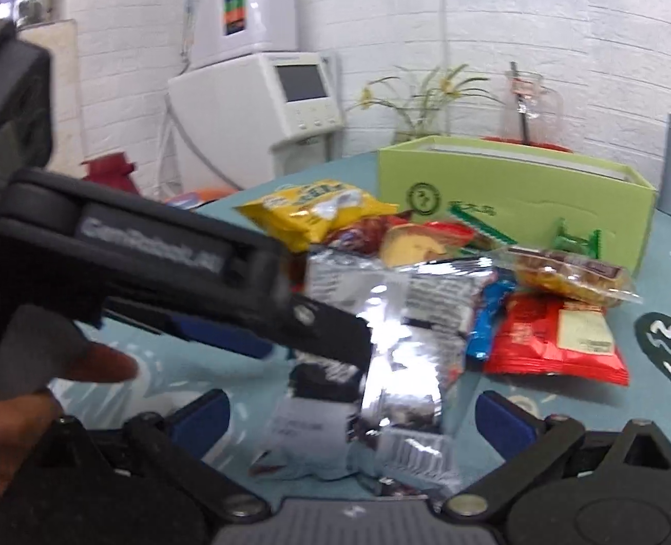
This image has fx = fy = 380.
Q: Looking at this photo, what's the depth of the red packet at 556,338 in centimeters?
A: 18.9 cm.
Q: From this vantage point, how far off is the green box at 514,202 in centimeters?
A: 33.1 cm.
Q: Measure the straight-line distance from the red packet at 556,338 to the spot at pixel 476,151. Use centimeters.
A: 35.2 cm.
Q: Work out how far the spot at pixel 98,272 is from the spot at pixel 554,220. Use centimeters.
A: 35.6 cm.
